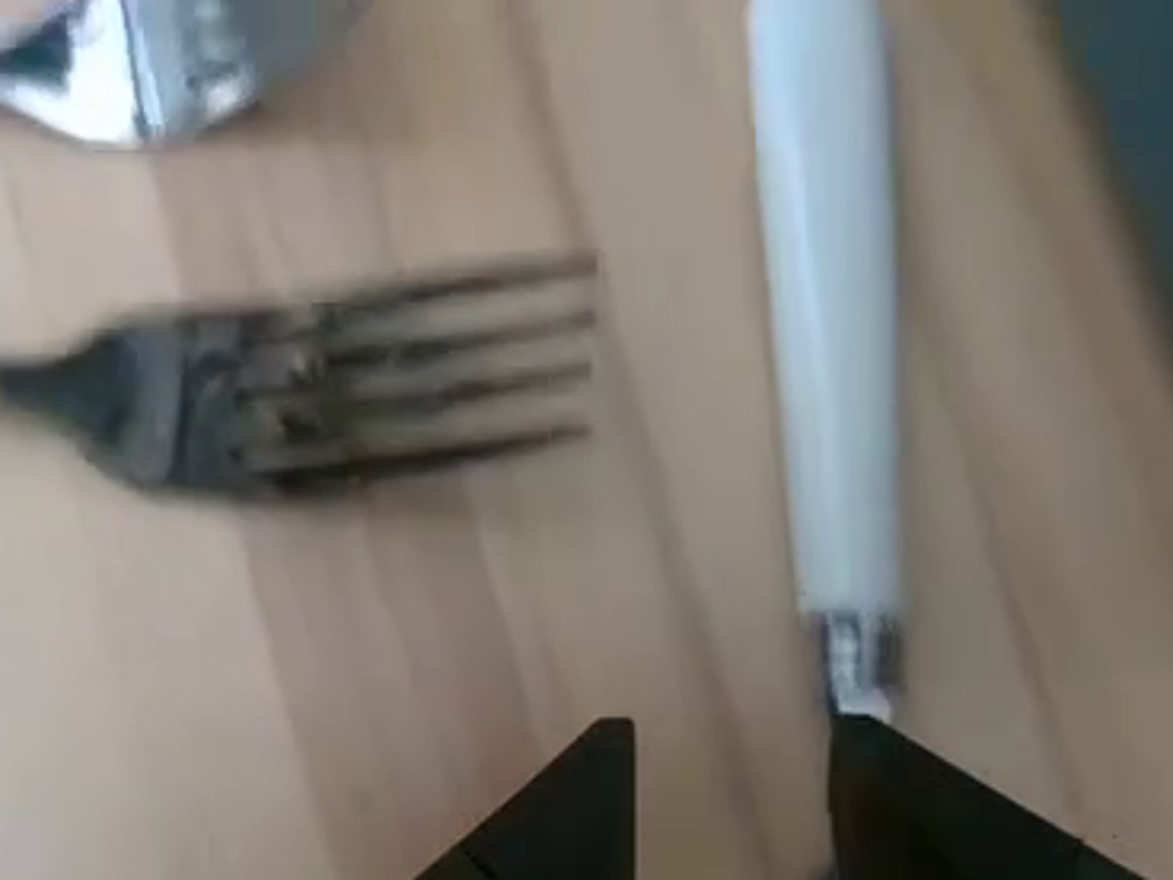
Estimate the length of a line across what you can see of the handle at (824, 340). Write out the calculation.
Real size: about 1.5 cm
Edge pixels: (776, 344), (897, 336)
Apparent size = sqrt((897 - 776)^2 + (344 - 336)^2) = 121 px
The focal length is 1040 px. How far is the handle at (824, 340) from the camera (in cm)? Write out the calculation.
Distance from the camera = focal length * real size / apparent size = 1040 * 1.5 / 121 = 12.9 cm
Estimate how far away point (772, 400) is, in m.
0.134
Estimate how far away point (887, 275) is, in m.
0.128
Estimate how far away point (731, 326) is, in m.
0.135
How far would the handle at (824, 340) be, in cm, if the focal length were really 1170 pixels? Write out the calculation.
Distance from the camera = focal length * real size / apparent size = 1170 * 1.5 / 121 = 14.5 cm
